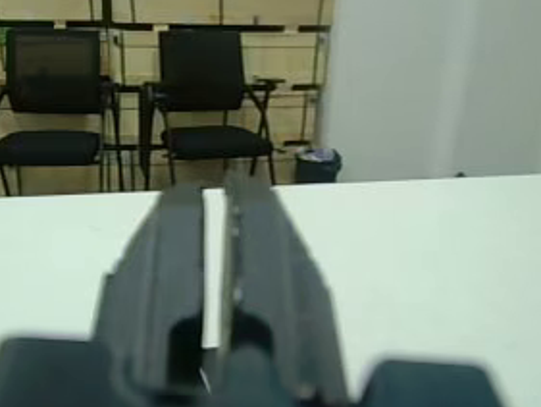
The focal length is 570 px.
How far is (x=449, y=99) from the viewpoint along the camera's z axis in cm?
274.3

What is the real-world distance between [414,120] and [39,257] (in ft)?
8.245

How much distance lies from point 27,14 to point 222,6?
3.069 ft

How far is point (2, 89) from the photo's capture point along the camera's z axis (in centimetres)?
238.8

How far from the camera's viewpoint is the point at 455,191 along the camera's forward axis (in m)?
0.671

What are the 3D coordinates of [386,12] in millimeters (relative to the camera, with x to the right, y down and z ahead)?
(498, -830, 2620)

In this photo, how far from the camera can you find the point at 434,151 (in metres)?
2.828

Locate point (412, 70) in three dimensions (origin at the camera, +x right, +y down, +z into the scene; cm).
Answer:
(63.7, -59.6, 270.2)

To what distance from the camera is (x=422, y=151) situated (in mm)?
2829

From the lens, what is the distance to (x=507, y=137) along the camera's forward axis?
110.05 inches

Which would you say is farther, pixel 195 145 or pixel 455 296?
pixel 195 145

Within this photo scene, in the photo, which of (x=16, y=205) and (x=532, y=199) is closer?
(x=16, y=205)

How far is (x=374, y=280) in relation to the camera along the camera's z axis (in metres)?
0.455

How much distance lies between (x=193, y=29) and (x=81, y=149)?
0.723 meters

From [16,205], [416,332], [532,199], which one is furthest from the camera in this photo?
[532,199]

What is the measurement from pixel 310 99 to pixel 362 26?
0.432 m

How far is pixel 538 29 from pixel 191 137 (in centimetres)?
156.6

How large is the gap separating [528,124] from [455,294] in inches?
101.69

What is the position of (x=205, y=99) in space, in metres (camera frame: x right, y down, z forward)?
(-0.295, -0.464, 2.563)

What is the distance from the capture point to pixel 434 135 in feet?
9.186

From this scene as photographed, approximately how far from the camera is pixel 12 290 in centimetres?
40.5

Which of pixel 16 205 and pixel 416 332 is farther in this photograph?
pixel 16 205

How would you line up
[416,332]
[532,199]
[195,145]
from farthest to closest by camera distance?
[195,145] > [532,199] > [416,332]
